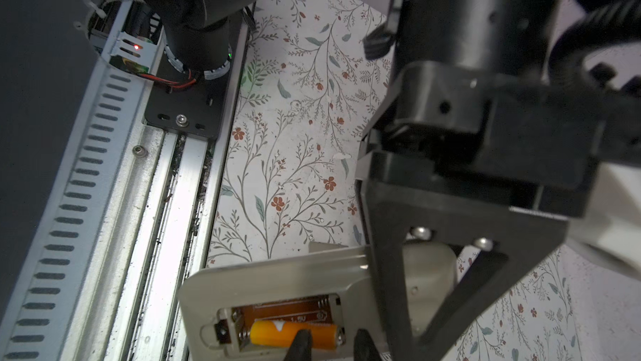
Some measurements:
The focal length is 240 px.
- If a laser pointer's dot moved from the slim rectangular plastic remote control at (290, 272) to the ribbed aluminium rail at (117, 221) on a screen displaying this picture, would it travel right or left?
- left
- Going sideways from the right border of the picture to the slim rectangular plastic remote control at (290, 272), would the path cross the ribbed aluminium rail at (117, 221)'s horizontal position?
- no
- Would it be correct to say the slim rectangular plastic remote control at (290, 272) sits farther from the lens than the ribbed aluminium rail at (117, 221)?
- no
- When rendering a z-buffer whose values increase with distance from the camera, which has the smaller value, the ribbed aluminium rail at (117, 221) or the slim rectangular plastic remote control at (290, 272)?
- the slim rectangular plastic remote control
